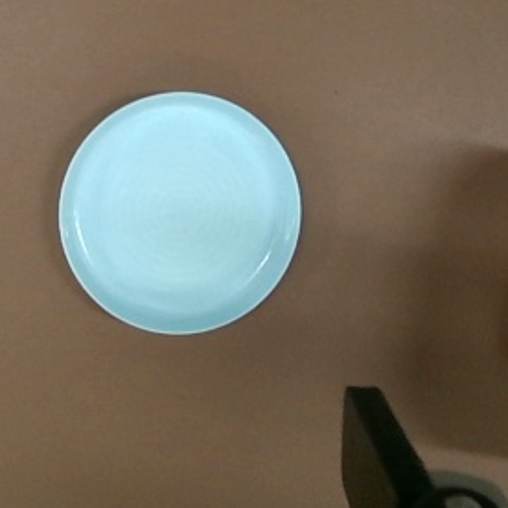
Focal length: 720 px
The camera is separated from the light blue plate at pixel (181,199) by 22.0 in.
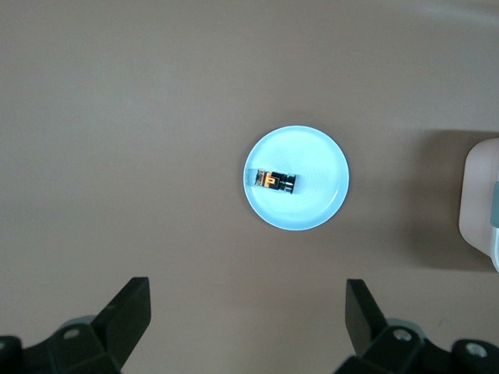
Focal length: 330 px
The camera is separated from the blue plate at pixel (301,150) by 23.6 in.
